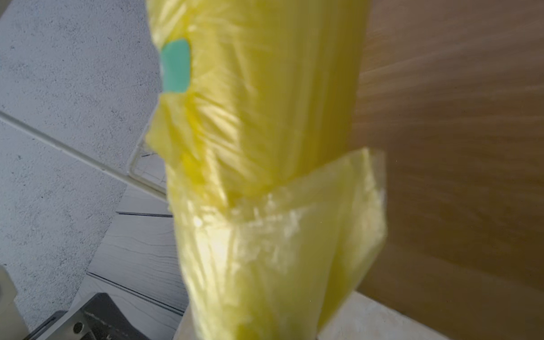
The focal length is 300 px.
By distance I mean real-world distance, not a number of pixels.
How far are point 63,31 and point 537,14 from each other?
68.2 cm

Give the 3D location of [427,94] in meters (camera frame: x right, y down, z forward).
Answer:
(0.062, -0.028, 0.123)

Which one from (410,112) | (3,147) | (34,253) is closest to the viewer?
(410,112)

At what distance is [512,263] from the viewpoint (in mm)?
81

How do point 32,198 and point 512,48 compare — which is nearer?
point 512,48

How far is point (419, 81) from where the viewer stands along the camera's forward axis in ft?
0.423

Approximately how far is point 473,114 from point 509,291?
5.4cm

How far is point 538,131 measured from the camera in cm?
8.9

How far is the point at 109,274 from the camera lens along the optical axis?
64.0 centimetres

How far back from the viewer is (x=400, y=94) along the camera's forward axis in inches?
5.31

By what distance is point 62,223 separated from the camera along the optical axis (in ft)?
1.908

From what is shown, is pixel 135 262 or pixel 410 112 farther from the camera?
pixel 135 262

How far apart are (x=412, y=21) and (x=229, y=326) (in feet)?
0.492

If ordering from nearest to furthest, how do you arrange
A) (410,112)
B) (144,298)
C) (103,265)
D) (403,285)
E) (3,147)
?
(403,285) → (410,112) → (3,147) → (103,265) → (144,298)

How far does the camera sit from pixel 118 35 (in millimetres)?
595

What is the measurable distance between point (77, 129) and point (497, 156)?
0.663 meters

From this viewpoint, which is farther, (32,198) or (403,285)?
(32,198)

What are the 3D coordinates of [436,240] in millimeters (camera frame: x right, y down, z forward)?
(51, 20, 98)

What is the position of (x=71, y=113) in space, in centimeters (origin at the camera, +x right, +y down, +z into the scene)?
(-39.0, -10.2, 56.7)

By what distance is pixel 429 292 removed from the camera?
0.307ft

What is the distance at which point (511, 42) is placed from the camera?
10.6 centimetres

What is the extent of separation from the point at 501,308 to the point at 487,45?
8.4 cm

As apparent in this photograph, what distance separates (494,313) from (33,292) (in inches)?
28.87
